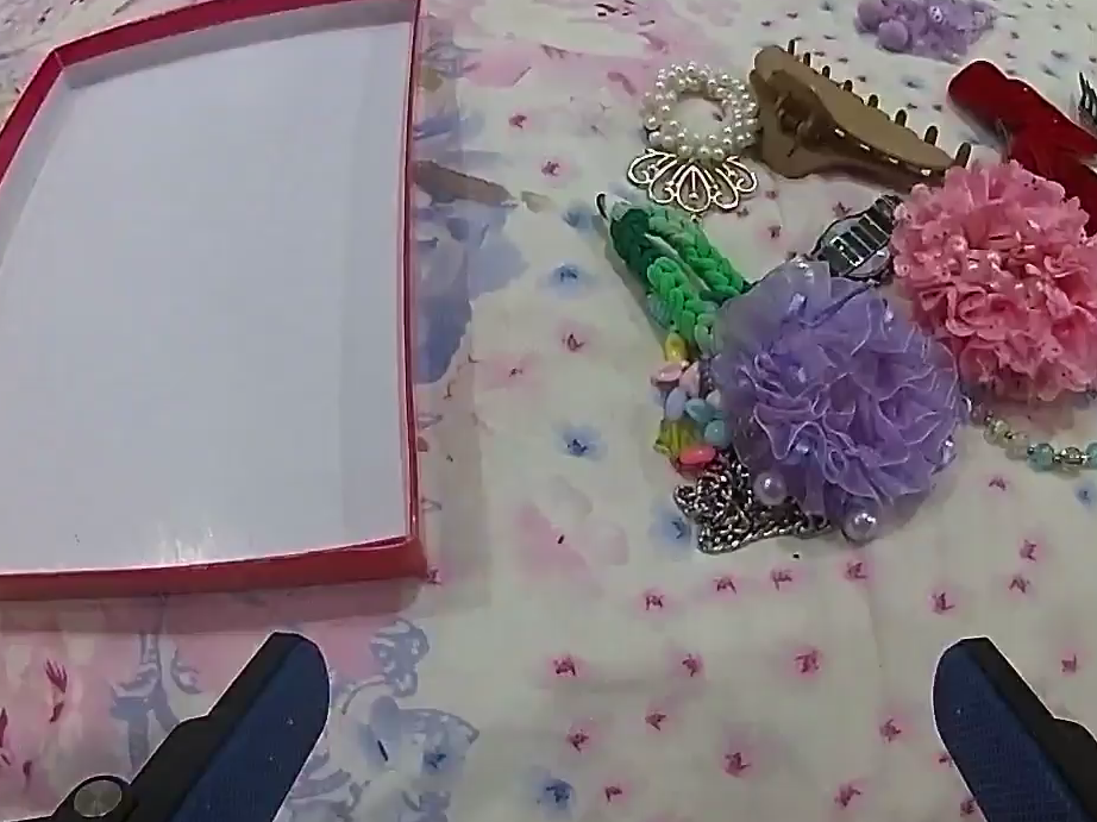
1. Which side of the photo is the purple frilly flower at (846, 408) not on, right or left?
Left.
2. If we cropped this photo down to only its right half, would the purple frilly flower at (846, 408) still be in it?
Yes.
